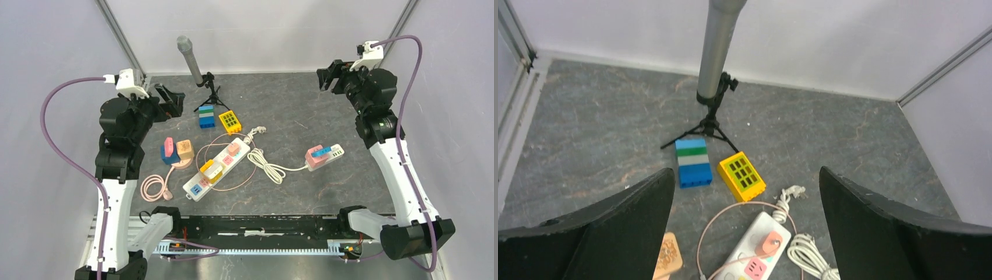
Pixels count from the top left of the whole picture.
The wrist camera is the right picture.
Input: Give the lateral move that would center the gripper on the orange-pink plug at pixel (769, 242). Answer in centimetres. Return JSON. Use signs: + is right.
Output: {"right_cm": 3.8}
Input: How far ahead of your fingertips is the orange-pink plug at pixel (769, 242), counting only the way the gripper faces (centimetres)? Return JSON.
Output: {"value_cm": 6.5}
